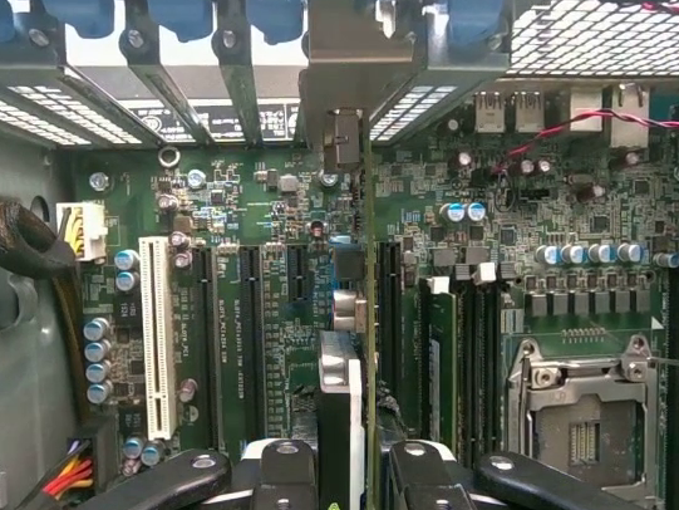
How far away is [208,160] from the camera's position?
8.50 inches

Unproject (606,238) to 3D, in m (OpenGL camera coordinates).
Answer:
(0.127, 0.008, -0.240)

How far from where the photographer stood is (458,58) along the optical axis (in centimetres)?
11.6

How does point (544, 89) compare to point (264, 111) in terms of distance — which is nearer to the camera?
point (264, 111)

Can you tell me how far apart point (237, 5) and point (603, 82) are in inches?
6.31

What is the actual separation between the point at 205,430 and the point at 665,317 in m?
0.227

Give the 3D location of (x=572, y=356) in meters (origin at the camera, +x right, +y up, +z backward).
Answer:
(0.112, -0.048, -0.240)

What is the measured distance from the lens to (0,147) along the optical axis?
164 mm

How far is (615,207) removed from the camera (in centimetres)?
24.0

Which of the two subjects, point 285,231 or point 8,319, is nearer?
point 8,319

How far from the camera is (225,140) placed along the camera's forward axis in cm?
20.7

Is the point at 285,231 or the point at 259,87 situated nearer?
the point at 259,87

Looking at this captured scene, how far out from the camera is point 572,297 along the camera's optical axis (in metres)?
0.234

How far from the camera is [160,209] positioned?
0.685 feet

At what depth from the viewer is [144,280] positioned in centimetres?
20.4

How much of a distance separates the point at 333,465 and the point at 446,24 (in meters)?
0.112

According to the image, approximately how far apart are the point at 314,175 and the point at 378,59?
0.109 m
